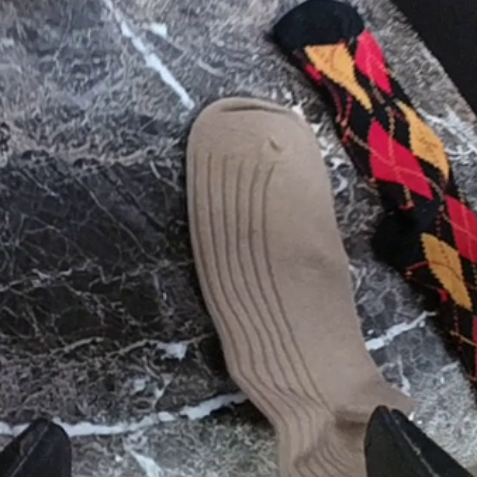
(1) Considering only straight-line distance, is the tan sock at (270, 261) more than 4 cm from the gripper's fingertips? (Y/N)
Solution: Y
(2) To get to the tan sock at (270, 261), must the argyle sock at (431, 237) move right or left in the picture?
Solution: Left
